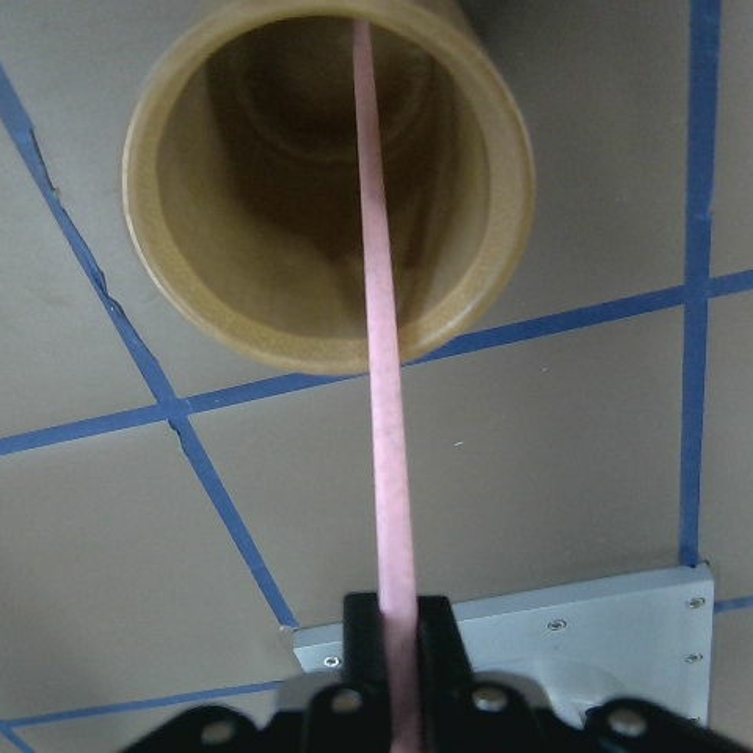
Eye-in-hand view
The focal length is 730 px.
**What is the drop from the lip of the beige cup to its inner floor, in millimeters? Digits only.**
118

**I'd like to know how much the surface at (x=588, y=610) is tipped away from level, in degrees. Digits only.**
2

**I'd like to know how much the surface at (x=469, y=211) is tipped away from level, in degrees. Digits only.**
90

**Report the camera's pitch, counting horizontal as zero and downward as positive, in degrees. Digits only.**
52

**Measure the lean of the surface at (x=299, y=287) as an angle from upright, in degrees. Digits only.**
0

